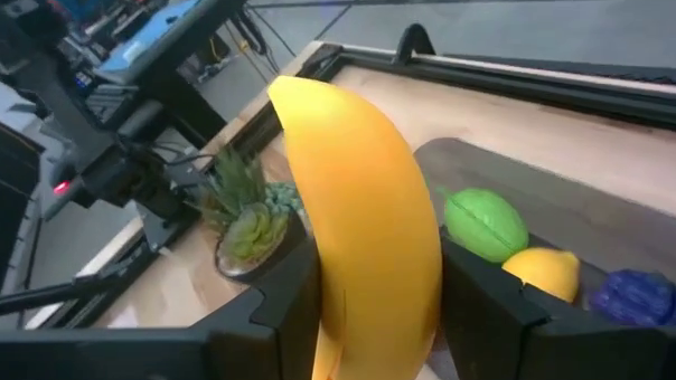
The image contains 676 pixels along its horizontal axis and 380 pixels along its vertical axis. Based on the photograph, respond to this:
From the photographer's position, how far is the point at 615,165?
283 mm

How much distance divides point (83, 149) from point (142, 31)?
2.502 feet

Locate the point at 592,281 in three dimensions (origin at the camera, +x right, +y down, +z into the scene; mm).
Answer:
(171, 61, 240)

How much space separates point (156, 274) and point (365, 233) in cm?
54.0

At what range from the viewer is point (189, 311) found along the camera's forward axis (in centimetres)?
44.7

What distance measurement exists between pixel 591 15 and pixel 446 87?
167.3cm

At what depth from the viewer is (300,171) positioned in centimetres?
8.8

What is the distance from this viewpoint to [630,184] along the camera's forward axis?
0.269 meters

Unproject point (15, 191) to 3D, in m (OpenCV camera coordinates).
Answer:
(-3.726, 0.020, 4.197)

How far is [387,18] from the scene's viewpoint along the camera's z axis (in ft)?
8.743

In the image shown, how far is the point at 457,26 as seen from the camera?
6.980 ft

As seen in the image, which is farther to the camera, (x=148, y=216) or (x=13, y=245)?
(x=13, y=245)

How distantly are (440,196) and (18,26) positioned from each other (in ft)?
1.224

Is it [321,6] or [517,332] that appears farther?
[321,6]

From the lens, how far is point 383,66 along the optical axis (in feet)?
1.750

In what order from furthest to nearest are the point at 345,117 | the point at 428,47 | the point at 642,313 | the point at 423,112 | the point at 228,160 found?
the point at 428,47 → the point at 423,112 → the point at 228,160 → the point at 642,313 → the point at 345,117

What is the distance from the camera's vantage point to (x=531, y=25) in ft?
5.843

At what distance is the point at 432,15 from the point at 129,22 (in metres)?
1.849

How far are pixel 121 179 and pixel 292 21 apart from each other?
3577 mm

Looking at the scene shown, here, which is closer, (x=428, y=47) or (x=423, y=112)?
(x=423, y=112)

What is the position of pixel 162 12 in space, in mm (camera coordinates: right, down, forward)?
(-521, -527, 1077)

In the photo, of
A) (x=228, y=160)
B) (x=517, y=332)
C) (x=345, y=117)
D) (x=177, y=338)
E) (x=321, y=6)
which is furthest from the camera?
(x=321, y=6)

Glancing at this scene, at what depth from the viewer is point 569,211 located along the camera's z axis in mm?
232
